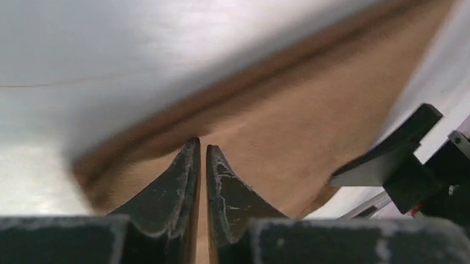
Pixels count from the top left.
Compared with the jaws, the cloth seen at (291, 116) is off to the right.
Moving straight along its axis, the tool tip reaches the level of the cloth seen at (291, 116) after 4.3 centimeters.
